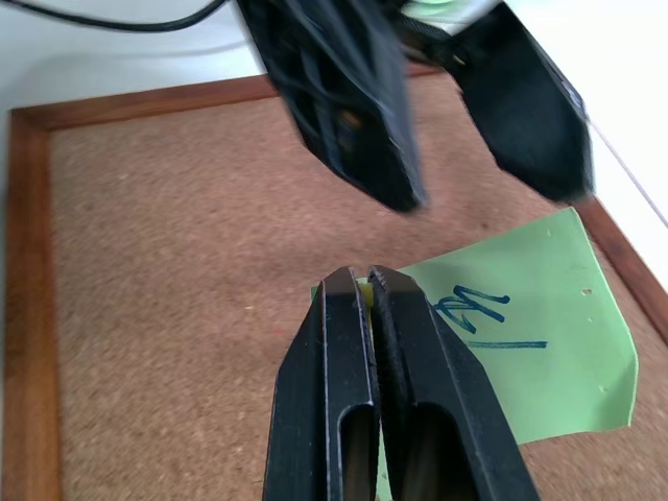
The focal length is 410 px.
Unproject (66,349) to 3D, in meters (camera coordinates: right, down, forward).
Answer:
(-0.105, 0.040, 0.163)

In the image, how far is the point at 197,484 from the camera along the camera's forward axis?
0.474ft

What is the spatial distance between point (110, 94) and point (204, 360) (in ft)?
0.57

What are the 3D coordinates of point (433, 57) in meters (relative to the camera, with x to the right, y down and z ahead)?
(0.038, -0.069, 0.145)

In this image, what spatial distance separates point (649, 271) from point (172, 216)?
24.2 cm

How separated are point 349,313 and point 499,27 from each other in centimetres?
11.2

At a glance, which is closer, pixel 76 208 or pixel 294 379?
pixel 294 379

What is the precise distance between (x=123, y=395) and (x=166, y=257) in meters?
0.06

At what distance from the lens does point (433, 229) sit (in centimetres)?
20.6

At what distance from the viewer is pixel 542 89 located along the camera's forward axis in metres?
0.12

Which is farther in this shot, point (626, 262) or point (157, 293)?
point (626, 262)

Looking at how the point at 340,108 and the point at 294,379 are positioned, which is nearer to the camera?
the point at 294,379

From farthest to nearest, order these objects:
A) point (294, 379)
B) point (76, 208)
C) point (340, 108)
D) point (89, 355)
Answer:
point (76, 208)
point (89, 355)
point (340, 108)
point (294, 379)

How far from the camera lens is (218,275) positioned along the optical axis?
0.603ft

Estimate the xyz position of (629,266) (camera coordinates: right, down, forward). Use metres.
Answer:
(0.156, 0.008, 0.209)

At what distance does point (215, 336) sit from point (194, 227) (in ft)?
0.18

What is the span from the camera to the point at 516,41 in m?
0.13

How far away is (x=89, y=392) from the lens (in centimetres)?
15.6

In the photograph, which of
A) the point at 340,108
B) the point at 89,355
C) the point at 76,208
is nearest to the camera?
the point at 340,108

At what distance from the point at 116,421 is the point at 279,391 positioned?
0.12m

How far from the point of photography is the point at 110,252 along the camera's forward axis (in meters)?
0.18

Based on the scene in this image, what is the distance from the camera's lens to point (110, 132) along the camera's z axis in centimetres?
21.9

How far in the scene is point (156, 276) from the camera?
18.1cm
